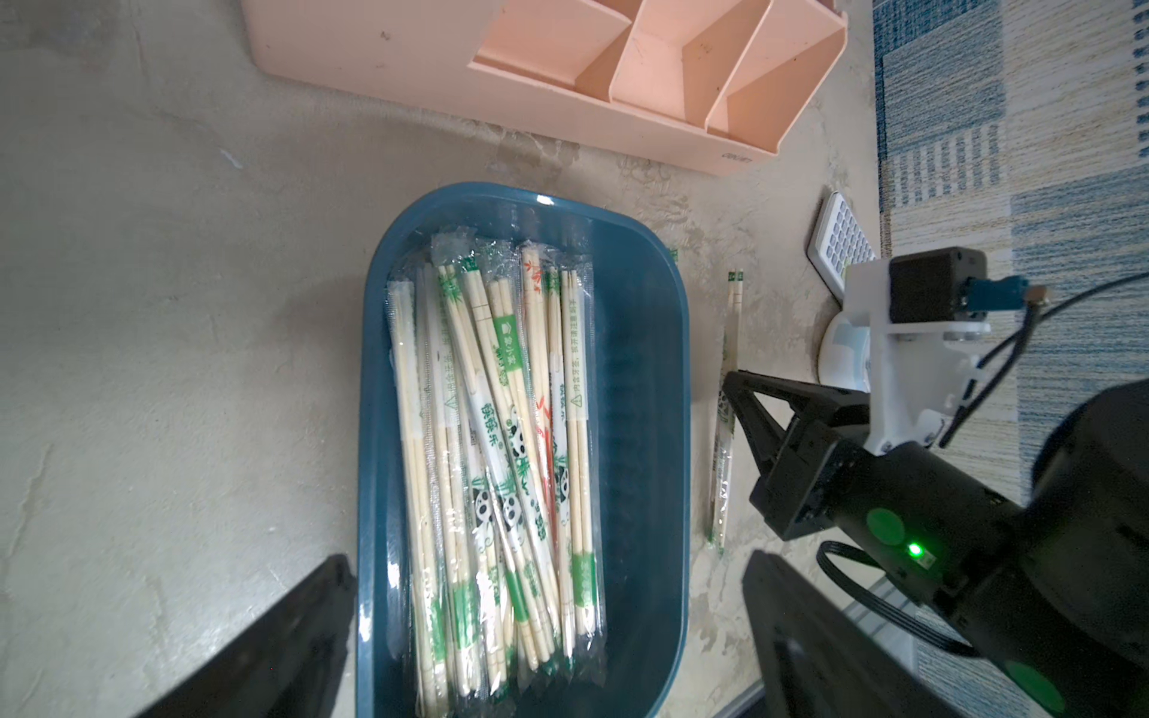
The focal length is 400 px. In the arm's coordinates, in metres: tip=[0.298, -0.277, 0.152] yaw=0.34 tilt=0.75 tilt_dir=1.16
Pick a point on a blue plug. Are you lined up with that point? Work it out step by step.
Blue plug: pixel (995, 292)
Going straight down, the gripper lands at: (431, 476)
Offset right in the image ≈ 0.213 m
Offset up in the image ≈ 0.078 m
Image right, in the arm's axes = (cos(yaw), sin(yaw)) = (cos(0.34), sin(0.34)) = (0.943, 0.333)
Image up, in the arm's axes = (-sin(yaw), cos(yaw)) = (-0.333, 0.943)
Move = offset right × image right + offset up × image up = 0.213 × (0.943, 0.333) + 0.078 × (-0.333, 0.943) = (0.175, 0.144) m
Target = tip + move = (0.298, -0.277) + (0.175, 0.144) = (0.473, -0.133) m
Distance to move = √(0.175² + 0.144²) = 0.227 m
Lined up (within 0.02 m)? 0.227 ≥ 0.02, so no
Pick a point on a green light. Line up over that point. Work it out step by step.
Green light: pixel (914, 549)
Going straight down, the gripper lands at: (431, 476)
Offset right in the image ≈ 0.185 m
Offset up in the image ≈ -0.031 m
Image right, in the arm's axes = (cos(yaw), sin(yaw)) = (cos(0.34), sin(0.34)) = (0.943, 0.333)
Image up, in the arm's axes = (-sin(yaw), cos(yaw)) = (-0.333, 0.943)
Move = offset right × image right + offset up × image up = 0.185 × (0.943, 0.333) + (-0.031) × (-0.333, 0.943) = (0.185, 0.032) m
Target = tip + move = (0.298, -0.277) + (0.185, 0.032) = (0.483, -0.245) m
Distance to move = √(0.185² + 0.032²) = 0.188 m
Lined up before the move (within 0.02 m)? 0.188 ≥ 0.02, so no
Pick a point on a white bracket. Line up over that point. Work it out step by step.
White bracket: pixel (883, 335)
Going straight down, the gripper lands at: (431, 476)
Offset right in the image ≈ 0.191 m
Offset up in the image ≈ 0.062 m
Image right, in the arm's axes = (cos(yaw), sin(yaw)) = (cos(0.34), sin(0.34)) = (0.943, 0.333)
Image up, in the arm's axes = (-sin(yaw), cos(yaw)) = (-0.333, 0.943)
Move = offset right × image right + offset up × image up = 0.191 × (0.943, 0.333) + 0.062 × (-0.333, 0.943) = (0.159, 0.122) m
Target = tip + move = (0.298, -0.277) + (0.159, 0.122) = (0.457, -0.155) m
Distance to move = √(0.159² + 0.122²) = 0.200 m
Lined up before the move (within 0.02 m)? 0.200 ≥ 0.02, so no
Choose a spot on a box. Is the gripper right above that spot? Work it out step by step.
Box: pixel (641, 435)
Going straight down, the gripper lands at: (431, 476)
Offset right in the image ≈ 0.121 m
Offset up in the image ≈ 0.009 m
Image right, in the arm's axes = (cos(yaw), sin(yaw)) = (cos(0.34), sin(0.34)) = (0.943, 0.333)
Image up, in the arm's axes = (-sin(yaw), cos(yaw)) = (-0.333, 0.943)
Move = offset right × image right + offset up × image up = 0.121 × (0.943, 0.333) + 0.009 × (-0.333, 0.943) = (0.111, 0.049) m
Target = tip + move = (0.298, -0.277) + (0.111, 0.049) = (0.409, -0.228) m
Distance to move = √(0.111² + 0.049²) = 0.121 m
Lined up (within 0.02 m)? 0.121 ≥ 0.02, so no
